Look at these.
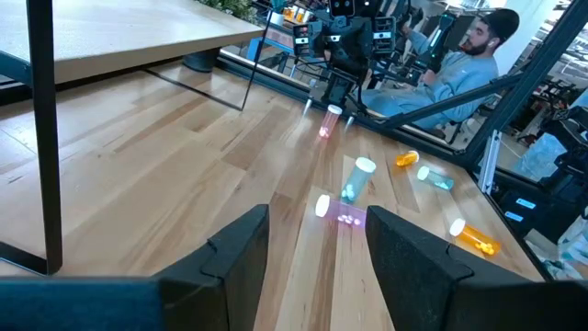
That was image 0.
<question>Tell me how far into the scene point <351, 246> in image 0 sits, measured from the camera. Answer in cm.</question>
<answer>Approx. 33.9 centimetres.</answer>
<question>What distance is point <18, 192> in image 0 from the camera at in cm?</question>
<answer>Approx. 24.7 centimetres.</answer>
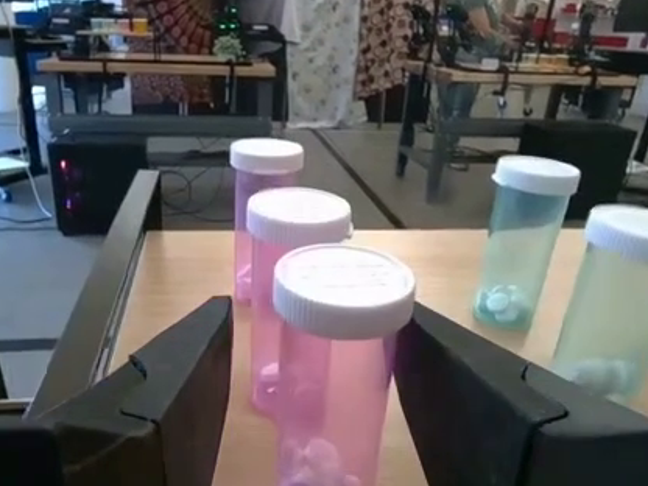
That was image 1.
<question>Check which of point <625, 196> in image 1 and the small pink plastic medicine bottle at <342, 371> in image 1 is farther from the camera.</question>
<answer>Point <625, 196> in image 1.</answer>
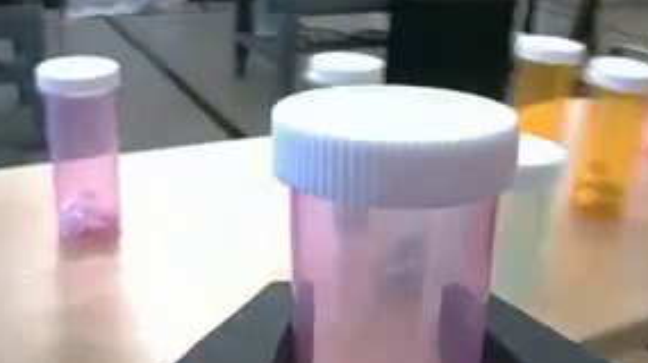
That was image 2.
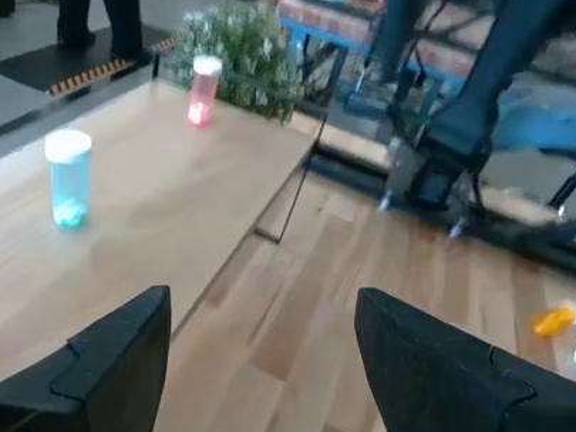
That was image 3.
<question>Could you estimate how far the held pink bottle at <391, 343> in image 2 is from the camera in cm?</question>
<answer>Approx. 8.1 centimetres.</answer>
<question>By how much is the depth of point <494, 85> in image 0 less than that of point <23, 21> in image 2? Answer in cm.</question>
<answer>204.9 centimetres.</answer>
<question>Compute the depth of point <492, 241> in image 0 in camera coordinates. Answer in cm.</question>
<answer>Approx. 44.2 centimetres.</answer>
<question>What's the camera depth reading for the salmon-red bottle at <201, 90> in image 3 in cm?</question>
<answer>Approx. 43.7 centimetres.</answer>
